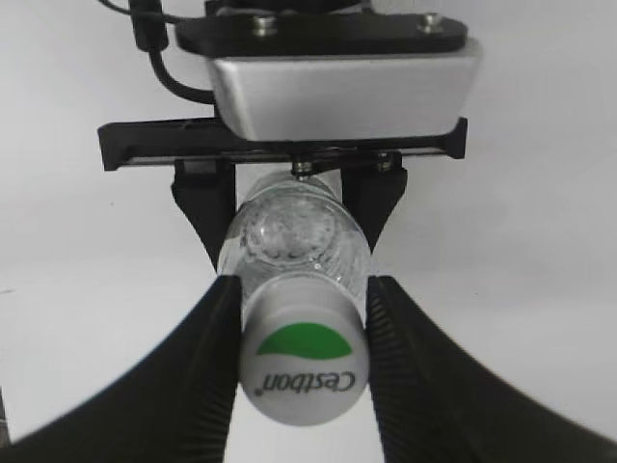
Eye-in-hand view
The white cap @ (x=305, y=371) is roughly 2.7 centimeters across.
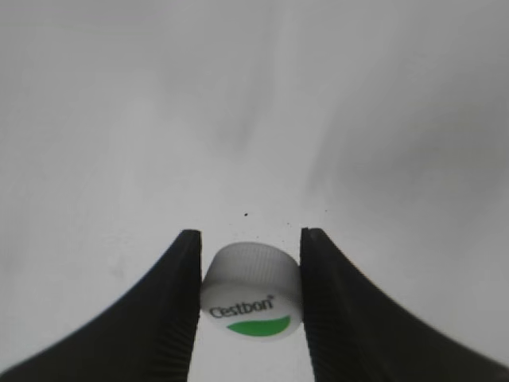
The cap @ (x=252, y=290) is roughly 2.8 centimeters across.
